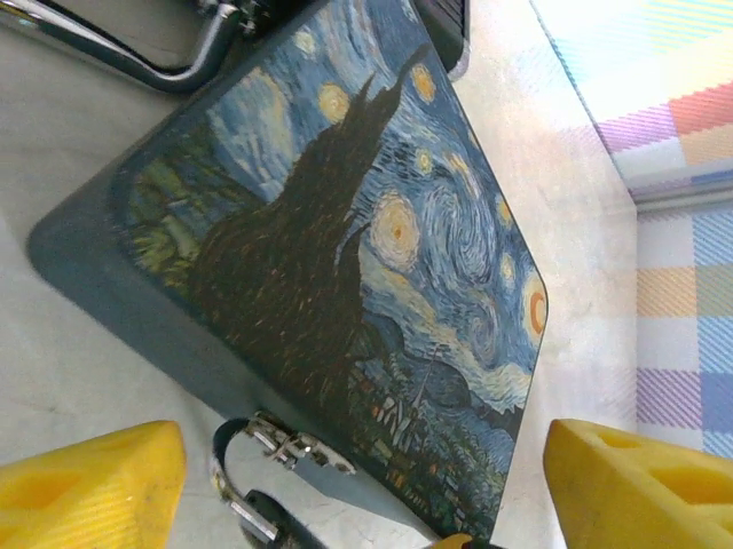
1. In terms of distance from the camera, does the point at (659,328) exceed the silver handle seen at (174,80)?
yes
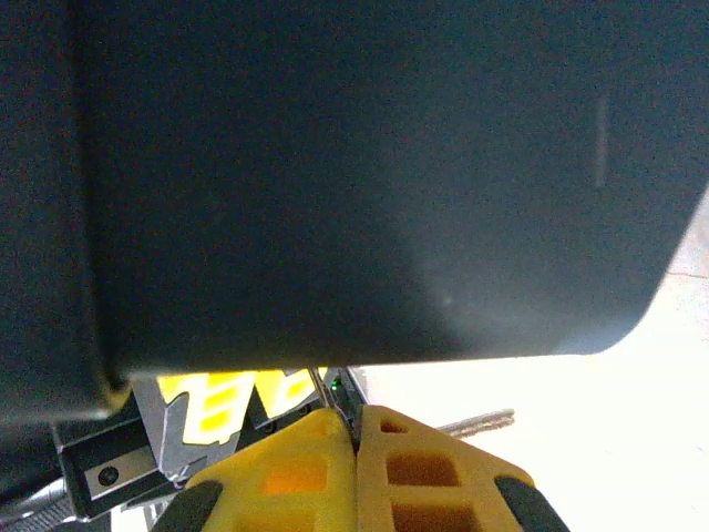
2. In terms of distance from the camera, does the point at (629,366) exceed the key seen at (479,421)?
no
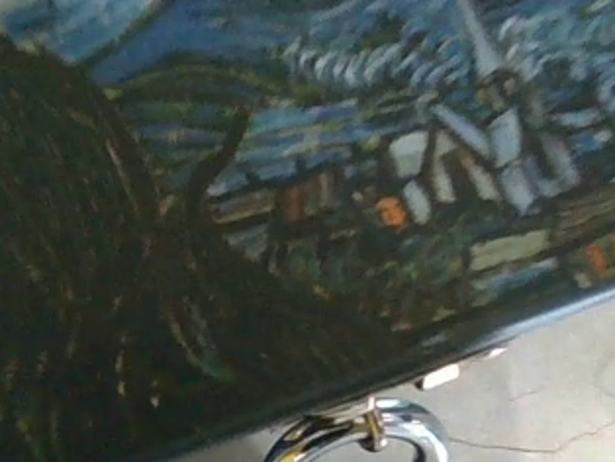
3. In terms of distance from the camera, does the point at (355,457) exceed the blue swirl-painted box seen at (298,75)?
yes
